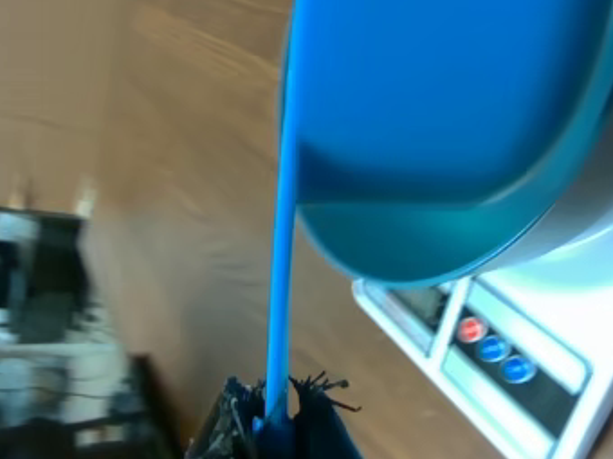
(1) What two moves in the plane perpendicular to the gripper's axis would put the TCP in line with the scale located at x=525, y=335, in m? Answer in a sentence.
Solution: You'd move 0.097 m to the right and 0.080 m down.
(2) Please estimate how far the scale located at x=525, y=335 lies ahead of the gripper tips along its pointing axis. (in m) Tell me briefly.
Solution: Close to 0.128 m.
